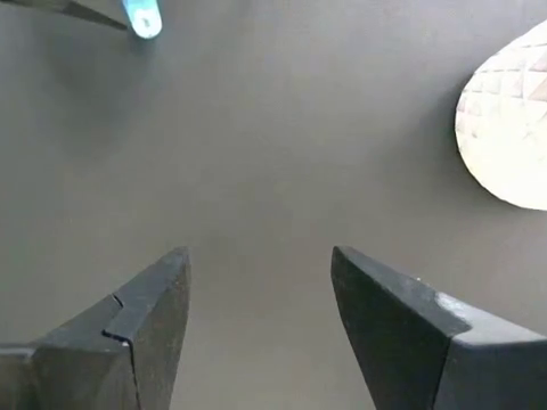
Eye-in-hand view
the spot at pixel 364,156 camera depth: 29.1 cm.
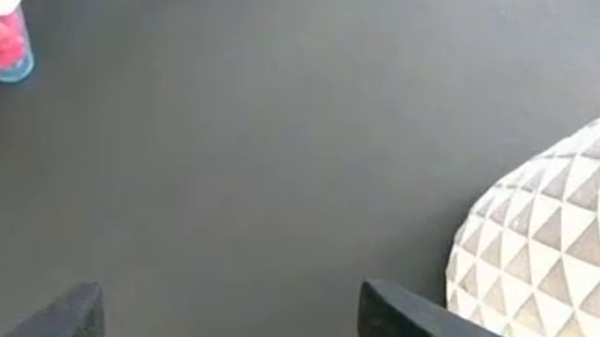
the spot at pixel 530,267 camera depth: 21.9 cm.
